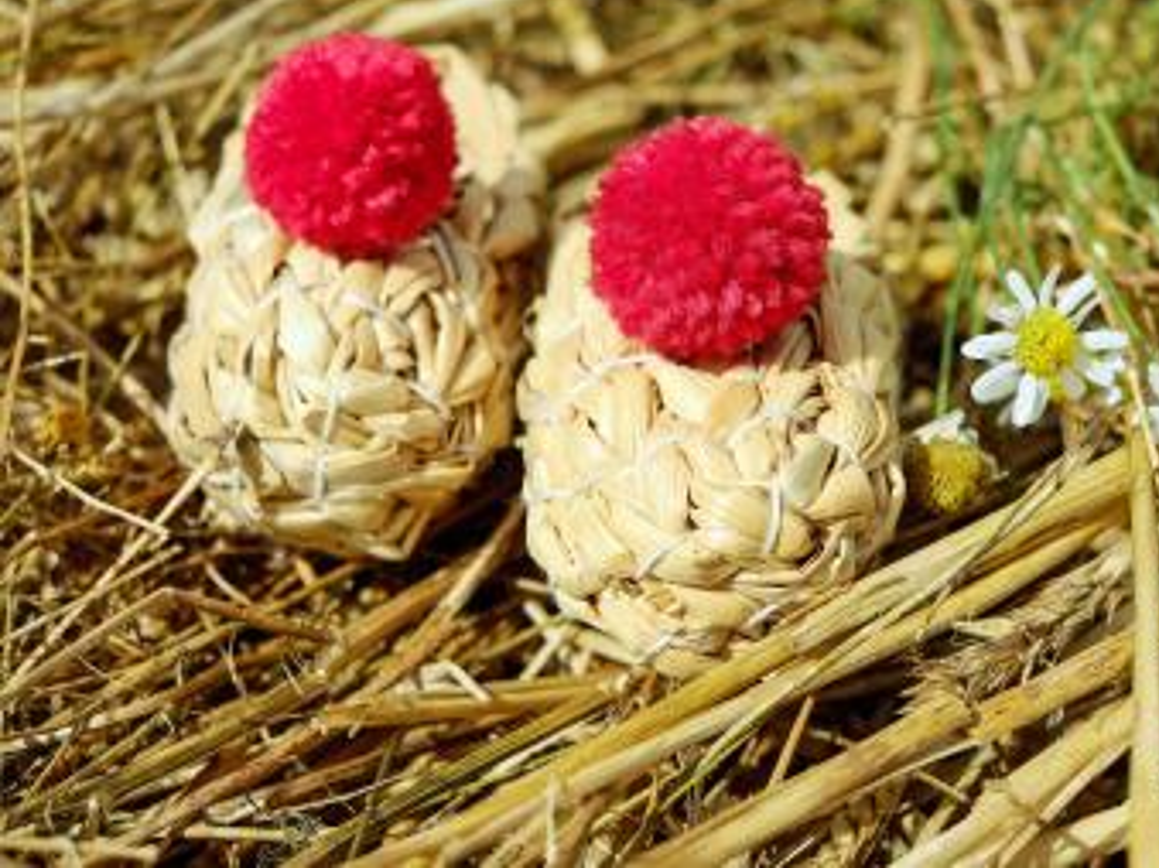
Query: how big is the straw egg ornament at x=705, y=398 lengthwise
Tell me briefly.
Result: Estimated 82 millimeters.
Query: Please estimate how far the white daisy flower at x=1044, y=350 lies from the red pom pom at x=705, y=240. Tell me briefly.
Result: ~60 millimeters
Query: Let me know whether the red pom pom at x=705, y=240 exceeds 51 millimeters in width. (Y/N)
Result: N
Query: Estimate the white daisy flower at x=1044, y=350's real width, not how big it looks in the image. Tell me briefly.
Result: 24 millimeters, roughly.
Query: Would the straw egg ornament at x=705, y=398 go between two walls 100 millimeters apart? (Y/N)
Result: Y
